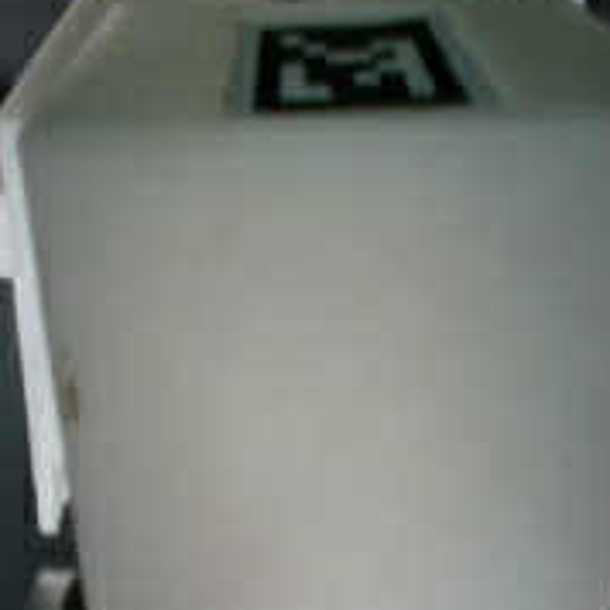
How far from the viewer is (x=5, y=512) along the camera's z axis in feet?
0.960

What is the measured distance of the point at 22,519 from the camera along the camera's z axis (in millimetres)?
295

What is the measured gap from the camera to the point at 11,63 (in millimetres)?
226

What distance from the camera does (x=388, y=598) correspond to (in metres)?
0.061

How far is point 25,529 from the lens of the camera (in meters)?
0.297

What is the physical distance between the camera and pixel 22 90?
0.102 meters
